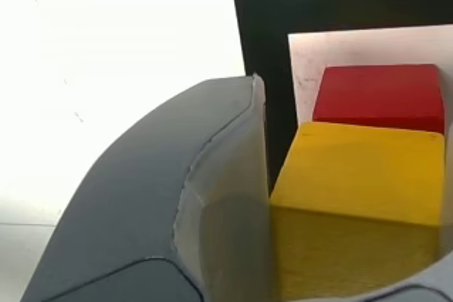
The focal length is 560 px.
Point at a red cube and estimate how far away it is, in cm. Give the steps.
Pixel: (399, 97)
Edge pixels: (317, 99), (442, 99)
Size in pixels = 442 - 317 = 125 px
True size: about 4.0 cm
Depth = focal length * true size / size in pixels = 560 * 4.0 / 125 = 17.9 cm
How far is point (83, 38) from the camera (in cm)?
21.9
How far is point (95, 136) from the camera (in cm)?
24.2
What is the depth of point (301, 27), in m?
0.200
